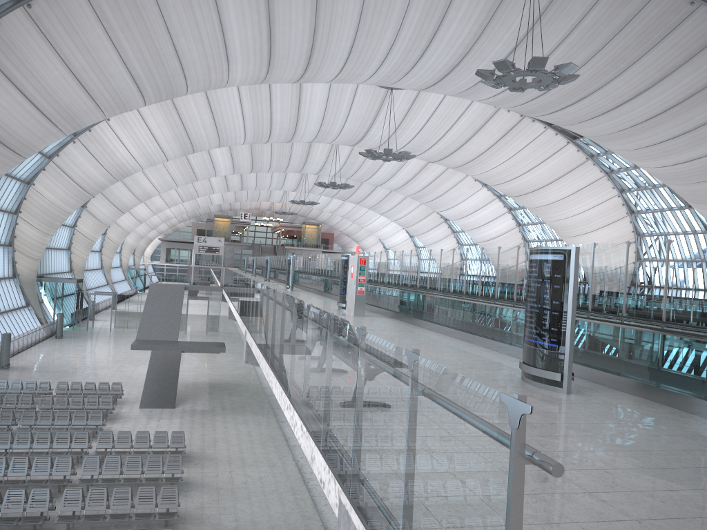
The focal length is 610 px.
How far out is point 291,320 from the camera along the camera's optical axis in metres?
6.67

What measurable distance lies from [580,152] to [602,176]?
10.4ft

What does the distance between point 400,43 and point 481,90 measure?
7282 millimetres

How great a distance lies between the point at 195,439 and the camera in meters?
21.7

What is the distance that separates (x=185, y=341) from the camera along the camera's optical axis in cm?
2544

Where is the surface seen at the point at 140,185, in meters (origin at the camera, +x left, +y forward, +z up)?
(21.32, 61.28, 7.98)

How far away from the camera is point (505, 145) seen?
48.5m

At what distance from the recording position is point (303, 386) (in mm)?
5667

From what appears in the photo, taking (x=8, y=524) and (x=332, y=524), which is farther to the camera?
(x=332, y=524)

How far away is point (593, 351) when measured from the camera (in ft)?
29.8

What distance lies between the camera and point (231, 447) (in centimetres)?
2099

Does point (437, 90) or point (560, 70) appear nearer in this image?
point (560, 70)

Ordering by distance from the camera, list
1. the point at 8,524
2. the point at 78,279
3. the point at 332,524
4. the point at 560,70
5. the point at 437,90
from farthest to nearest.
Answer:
the point at 78,279 → the point at 437,90 → the point at 560,70 → the point at 332,524 → the point at 8,524

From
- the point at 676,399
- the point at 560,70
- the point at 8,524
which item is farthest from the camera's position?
the point at 560,70

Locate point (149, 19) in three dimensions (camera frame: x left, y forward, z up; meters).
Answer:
(8.17, 24.52, 9.83)

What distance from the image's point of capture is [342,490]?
3.93 m

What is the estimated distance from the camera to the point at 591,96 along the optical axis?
108 feet

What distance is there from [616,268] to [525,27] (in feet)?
68.0

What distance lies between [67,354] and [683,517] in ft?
129

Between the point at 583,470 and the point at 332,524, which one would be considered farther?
the point at 332,524

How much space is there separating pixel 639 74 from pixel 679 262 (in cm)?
2489

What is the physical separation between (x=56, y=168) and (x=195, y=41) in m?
20.3

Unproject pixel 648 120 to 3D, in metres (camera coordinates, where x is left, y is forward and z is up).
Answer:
(-16.27, 33.76, 7.97)
